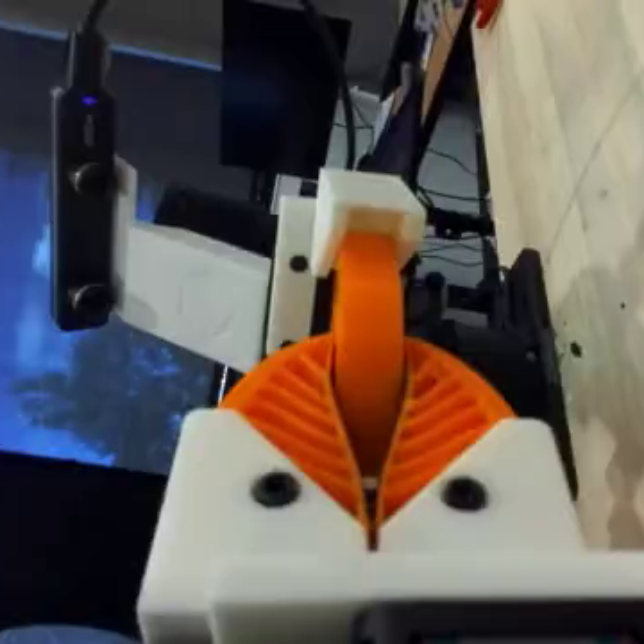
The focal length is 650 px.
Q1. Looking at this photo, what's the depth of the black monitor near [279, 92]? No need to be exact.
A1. ~1903 millimeters

